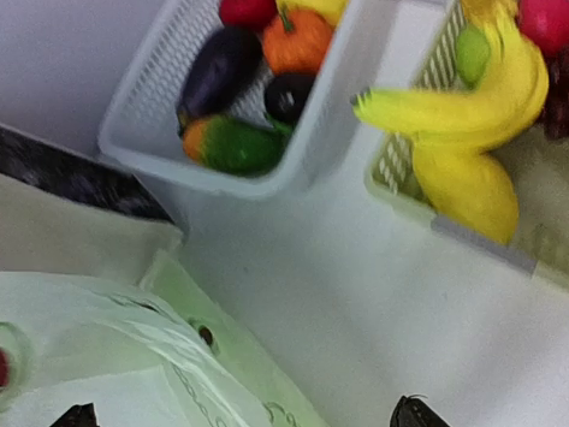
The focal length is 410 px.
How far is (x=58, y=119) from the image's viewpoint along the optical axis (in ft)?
1.75

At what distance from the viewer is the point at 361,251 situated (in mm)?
380

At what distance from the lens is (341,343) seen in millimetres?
360

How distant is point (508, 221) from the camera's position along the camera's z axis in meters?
0.29

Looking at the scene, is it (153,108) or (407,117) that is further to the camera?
(153,108)

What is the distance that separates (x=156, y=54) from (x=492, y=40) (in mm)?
376

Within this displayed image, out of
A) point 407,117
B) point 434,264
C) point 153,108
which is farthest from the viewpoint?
point 153,108

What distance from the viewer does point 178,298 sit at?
43.8 centimetres

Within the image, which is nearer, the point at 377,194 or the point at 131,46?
the point at 377,194

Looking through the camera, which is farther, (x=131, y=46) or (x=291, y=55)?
(x=131, y=46)

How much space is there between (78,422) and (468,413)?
31.8cm

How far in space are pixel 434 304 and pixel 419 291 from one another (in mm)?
18

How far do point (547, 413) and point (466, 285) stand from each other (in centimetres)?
13.4

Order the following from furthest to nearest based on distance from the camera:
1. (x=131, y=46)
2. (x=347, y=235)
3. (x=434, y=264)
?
(x=131, y=46) > (x=347, y=235) > (x=434, y=264)

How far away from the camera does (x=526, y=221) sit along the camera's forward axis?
321 mm

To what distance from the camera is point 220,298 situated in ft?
1.40

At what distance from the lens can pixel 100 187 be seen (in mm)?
477

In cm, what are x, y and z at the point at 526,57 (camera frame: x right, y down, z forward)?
(18.8, -11.9, 26.7)

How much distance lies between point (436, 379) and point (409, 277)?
9.3cm

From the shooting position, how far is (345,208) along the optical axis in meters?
0.40

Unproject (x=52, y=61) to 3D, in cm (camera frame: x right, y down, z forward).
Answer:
(-32.1, -21.6, 49.0)

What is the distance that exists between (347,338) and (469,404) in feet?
0.41

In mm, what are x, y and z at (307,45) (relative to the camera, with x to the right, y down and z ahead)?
(26, -178, 413)
